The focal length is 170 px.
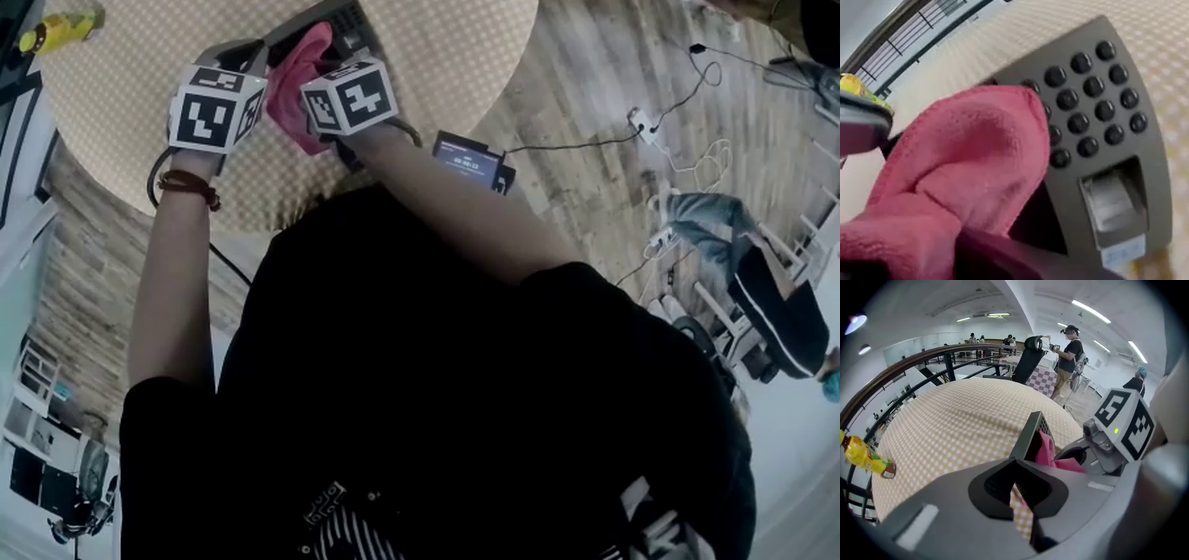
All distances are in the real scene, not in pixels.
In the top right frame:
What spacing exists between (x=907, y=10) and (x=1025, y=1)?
0.543 meters

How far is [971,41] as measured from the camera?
494 millimetres

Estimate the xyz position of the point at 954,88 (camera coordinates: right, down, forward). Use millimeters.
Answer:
(-130, -118, 375)

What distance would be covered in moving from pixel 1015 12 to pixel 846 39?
7.064 meters

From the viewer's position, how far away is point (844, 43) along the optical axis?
3.604 m

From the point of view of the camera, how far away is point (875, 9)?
379.9cm

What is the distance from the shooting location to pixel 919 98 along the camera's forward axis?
43.9 cm

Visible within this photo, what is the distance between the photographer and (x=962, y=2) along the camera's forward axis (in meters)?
5.554

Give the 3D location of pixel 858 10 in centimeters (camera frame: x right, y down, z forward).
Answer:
(-458.9, -449.8, 339.6)

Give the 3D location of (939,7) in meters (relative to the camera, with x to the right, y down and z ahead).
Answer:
(-2.363, -5.061, 5.255)

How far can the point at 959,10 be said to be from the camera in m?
5.649

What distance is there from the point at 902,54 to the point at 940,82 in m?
7.295

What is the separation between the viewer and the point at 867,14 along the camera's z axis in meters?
3.687

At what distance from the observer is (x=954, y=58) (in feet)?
1.579

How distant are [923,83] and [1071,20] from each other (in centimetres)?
43.0

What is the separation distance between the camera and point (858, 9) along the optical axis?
3336 mm
